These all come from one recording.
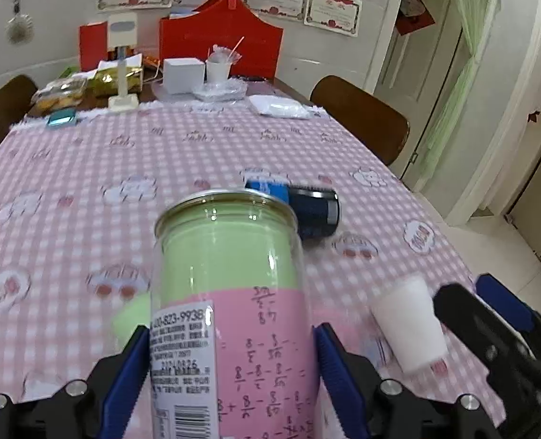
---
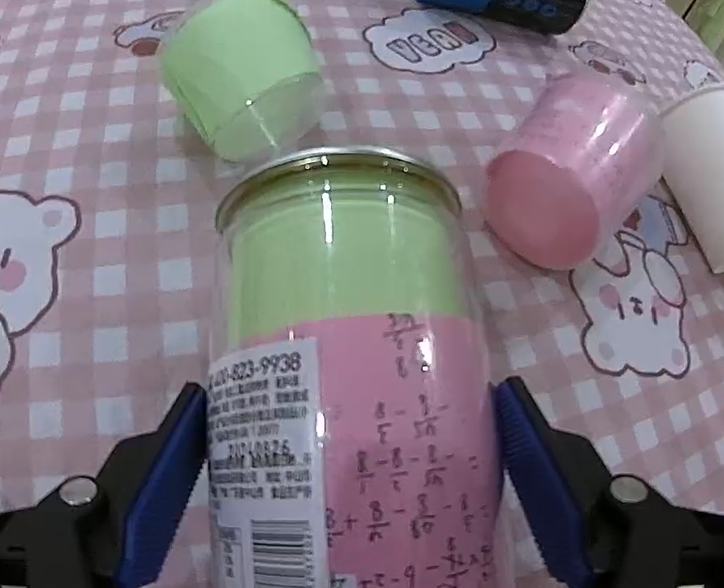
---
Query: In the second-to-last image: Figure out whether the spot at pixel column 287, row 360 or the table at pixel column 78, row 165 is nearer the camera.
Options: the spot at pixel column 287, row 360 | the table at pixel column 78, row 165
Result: the spot at pixel column 287, row 360
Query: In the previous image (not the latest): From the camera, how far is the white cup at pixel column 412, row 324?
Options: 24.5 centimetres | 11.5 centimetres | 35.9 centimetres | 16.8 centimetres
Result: 24.5 centimetres
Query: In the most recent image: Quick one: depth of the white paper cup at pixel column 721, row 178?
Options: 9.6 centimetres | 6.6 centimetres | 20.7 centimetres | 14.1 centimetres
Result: 20.7 centimetres
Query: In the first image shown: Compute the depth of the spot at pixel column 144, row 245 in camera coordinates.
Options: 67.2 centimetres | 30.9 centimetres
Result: 30.9 centimetres
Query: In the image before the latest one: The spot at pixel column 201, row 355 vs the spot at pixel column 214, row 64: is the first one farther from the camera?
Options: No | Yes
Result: No
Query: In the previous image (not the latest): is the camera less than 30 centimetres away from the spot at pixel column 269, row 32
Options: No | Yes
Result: No
